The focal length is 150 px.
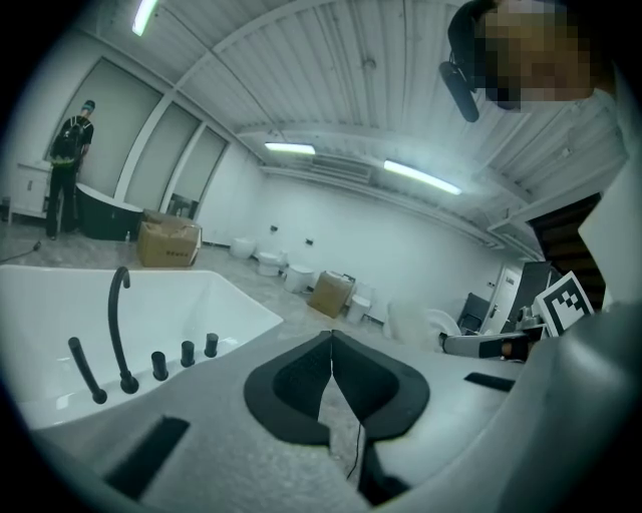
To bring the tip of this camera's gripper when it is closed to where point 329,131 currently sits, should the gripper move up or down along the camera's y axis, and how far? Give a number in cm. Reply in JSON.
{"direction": "up", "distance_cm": 196.4}

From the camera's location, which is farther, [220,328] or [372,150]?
[372,150]

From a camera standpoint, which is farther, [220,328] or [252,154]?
[252,154]

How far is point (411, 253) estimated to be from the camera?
9.966 feet

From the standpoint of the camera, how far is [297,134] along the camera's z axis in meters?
2.446

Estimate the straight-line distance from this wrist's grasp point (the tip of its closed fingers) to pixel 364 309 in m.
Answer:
2.748

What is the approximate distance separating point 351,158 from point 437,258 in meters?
2.681

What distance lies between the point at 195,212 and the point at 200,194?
44.4 cm

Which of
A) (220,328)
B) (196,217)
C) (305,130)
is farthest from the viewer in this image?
(196,217)

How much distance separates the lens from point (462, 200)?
2241 millimetres

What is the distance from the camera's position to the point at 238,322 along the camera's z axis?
915 millimetres

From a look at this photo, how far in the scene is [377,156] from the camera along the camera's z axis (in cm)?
233.1

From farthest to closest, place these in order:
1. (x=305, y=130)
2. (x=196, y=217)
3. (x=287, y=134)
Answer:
1. (x=196, y=217)
2. (x=287, y=134)
3. (x=305, y=130)

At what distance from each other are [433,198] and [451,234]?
0.902m

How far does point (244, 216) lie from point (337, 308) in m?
3.688

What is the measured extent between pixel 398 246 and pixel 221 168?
14.999 feet

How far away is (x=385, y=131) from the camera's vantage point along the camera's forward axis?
1.681m

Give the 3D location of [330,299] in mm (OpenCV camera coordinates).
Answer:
(39, 736, 2594)

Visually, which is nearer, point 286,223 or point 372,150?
point 372,150

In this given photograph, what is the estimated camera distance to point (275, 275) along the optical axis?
138.54 inches

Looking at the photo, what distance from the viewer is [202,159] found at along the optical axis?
2.472m

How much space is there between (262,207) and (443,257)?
4.860 m

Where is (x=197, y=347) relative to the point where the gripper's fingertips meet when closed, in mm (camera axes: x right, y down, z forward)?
(-898, 560, 638)

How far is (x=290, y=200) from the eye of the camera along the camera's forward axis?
3.915 meters

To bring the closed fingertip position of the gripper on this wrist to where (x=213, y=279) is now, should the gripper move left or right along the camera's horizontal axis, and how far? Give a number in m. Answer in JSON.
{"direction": "left", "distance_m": 0.908}

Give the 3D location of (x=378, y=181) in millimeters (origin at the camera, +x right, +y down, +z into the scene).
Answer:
(1124, -1688, 3103)

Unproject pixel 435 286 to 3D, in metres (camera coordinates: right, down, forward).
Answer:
(2.306, 0.624, 2.841)
